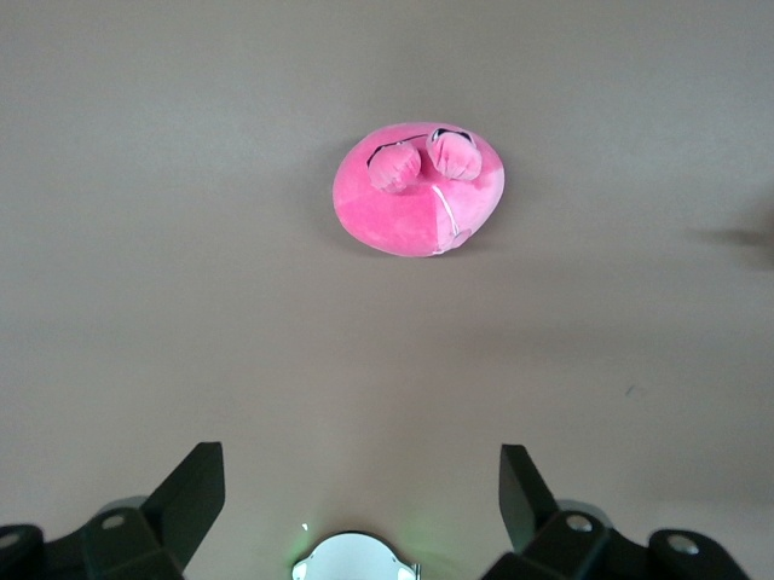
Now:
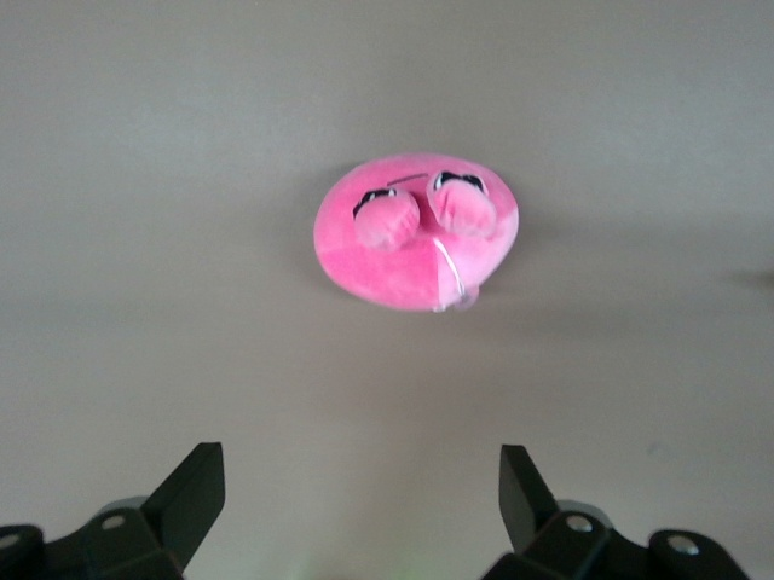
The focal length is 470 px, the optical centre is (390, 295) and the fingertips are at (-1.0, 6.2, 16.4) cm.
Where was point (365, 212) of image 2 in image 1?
[377, 158]
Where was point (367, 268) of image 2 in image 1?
[378, 216]
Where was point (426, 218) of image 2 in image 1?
[426, 167]
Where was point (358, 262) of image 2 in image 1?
[370, 211]
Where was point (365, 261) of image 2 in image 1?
[377, 209]
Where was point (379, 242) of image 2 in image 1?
[388, 182]
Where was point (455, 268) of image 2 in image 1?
[450, 211]
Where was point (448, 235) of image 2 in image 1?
[444, 180]
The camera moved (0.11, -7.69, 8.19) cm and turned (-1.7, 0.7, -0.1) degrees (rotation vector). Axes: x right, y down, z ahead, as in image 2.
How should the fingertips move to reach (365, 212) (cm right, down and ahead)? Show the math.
Same point in image 1: (377, 158)
Lens distortion: small
With the camera's turn undone = (377, 158) rotated by (1.7, -0.7, 0.1) degrees = (371, 143)
Shift in y = 143 - 212 = -69 px
Pixels from centre = 143 - 295 = -152 px
Depth = (focal length · move down - pixels from centre · move ahead) / shift = (470 · (-7.69) - (-152) · 8.19) / (-69) = (-3614.3 - (-1244.88)) / (-69) = -2369.42 / (-69) = 34.3 cm
Right of the camera = (x - centre x) · depth / focal length = (365 - 390) · 34.3 / 470 = -1.8 cm
Down from the camera = (y - centre y) · depth / focal length = (212 - 295) · 34.3 / 470 = -6.1 cm
From the fingertips = (right, down, depth) - fingertips = (-1.8, -6.1, 34.3) - (-1.0, 6.2, 16.4) = (-0.8, -12.3, 17.9) cm
Between the fingers? no
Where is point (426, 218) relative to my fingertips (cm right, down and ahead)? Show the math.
Same point in image 1: (426, 167)
Lens distortion: small
With the camera's turn undone = (426, 167) rotated by (1.7, -0.7, 0.1) degrees = (421, 152)
Shift in y = 152 - 218 = -66 px
Pixels from centre = 152 - 295 = -143 px
Depth = (focal length · move down - pixels from centre · move ahead) / shift = (470 · (-7.69) - (-143) · 8.19) / (-66) = (-3614.3 - (-1171.17)) / (-66) = -2443.13 / (-66) = 37.0 cm
Right of the camera = (x - centre x) · depth / focal length = (426 - 390) · 37.0 / 470 = 2.8 cm
Down from the camera = (y - centre y) · depth / focal length = (218 - 295) · 37.0 / 470 = -6.1 cm
From the fingertips = (right, down, depth) - fingertips = (2.8, -6.1, 37.0) - (-1.0, 6.2, 16.4) = (3.8, -12.3, 20.6) cm
Between the fingers? no
